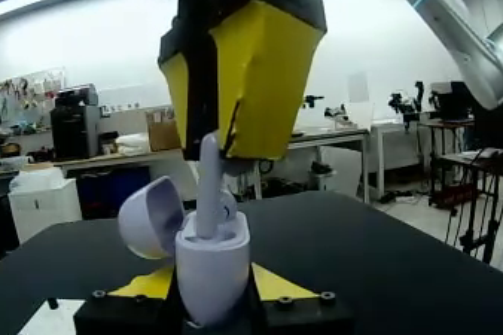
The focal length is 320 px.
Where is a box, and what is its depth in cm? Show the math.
Pixel: (161, 124)
Endpoints: (159, 110), (166, 149)
Size in the image = √((166 − 159)² + (149 − 110)²) = 40 px
Physical size ≈ 31.9 cm
Distance = focal length × physical size ÷ size in the image = 320 × 31.9 ÷ 40 = 255.2 cm
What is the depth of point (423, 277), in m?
0.275
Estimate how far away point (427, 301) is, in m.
0.233
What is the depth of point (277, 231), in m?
0.499
